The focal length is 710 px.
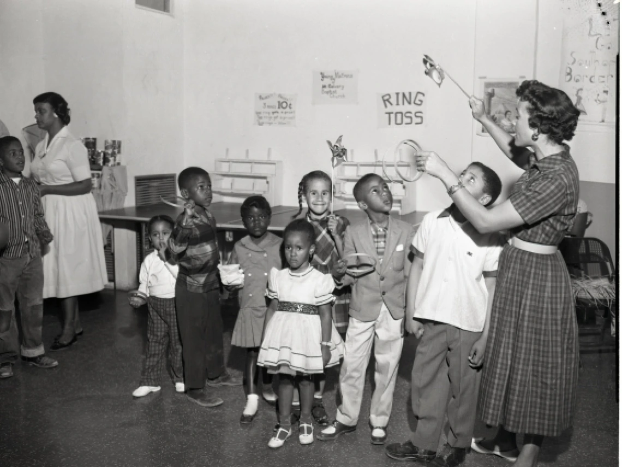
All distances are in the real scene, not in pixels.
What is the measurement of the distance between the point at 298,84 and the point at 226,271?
10.5ft

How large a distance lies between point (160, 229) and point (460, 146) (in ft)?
9.29

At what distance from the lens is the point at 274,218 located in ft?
18.5

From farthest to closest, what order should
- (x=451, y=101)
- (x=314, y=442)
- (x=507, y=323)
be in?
(x=451, y=101) > (x=314, y=442) > (x=507, y=323)

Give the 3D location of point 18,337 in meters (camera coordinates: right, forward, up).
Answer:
(-2.08, 5.05, -0.74)

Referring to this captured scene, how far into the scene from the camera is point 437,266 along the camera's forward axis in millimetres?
3061

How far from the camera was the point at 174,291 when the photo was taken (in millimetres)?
3975

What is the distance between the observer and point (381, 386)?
3371 mm

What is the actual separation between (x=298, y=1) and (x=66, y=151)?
263 centimetres

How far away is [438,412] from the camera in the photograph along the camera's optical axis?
3109 millimetres

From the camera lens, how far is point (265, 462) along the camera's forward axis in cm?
315

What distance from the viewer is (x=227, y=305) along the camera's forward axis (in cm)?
615

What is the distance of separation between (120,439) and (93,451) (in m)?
0.17

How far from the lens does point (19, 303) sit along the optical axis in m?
4.47

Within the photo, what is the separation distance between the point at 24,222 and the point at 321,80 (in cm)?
295

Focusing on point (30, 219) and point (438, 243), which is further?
point (30, 219)

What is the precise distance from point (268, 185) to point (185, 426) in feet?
10.6

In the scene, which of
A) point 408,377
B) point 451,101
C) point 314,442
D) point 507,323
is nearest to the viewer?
point 507,323

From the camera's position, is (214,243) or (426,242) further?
(214,243)

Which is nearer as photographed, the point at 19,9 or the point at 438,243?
the point at 438,243

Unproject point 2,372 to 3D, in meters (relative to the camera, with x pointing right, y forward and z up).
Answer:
(-1.86, 4.27, -0.84)

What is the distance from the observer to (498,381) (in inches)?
111

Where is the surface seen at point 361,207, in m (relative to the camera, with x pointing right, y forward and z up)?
(0.25, 3.45, 0.12)
